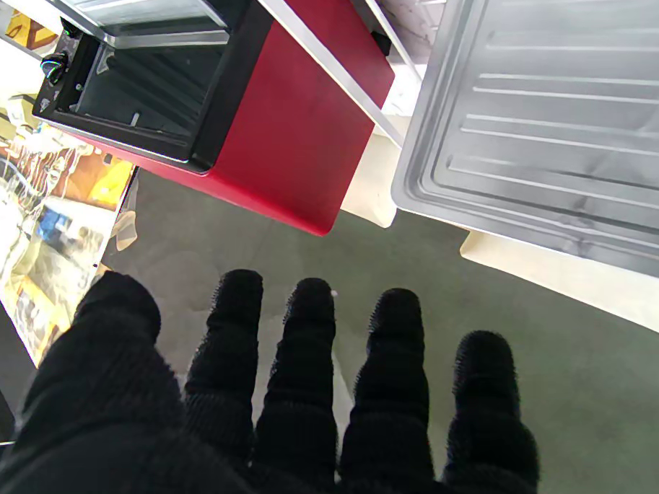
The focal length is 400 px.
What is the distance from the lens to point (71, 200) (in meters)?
1.634

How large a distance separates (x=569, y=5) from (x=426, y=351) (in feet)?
1.594

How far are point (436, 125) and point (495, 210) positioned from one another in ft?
0.200

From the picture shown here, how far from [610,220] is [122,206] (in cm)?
101.8

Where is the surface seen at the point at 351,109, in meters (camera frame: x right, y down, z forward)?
(0.019, -0.123, 0.362)

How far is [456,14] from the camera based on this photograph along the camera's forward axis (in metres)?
0.231

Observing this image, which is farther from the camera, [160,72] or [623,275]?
[623,275]

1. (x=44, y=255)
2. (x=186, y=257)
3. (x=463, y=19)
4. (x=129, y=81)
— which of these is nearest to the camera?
(x=463, y=19)

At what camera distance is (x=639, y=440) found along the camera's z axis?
48.9cm

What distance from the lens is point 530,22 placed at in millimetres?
216

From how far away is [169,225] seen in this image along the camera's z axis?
897 mm

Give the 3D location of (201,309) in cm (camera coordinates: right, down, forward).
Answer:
(-27.1, 13.1, 80.2)

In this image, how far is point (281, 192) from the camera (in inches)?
12.79

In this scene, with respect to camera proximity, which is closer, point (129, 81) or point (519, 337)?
point (129, 81)

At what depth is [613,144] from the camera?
0.647 feet

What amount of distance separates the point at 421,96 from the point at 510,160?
0.062 metres

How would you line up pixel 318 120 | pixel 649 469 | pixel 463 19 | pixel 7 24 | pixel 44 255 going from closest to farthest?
pixel 463 19 < pixel 318 120 < pixel 649 469 < pixel 7 24 < pixel 44 255

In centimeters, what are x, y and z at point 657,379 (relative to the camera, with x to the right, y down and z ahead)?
(38.1, 15.6, 49.6)

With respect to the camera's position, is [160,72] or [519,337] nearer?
[160,72]

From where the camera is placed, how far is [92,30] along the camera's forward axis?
385mm

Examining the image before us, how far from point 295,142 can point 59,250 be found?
1.708m

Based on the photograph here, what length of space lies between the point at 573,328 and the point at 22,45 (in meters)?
1.538

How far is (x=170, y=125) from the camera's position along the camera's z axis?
484 millimetres
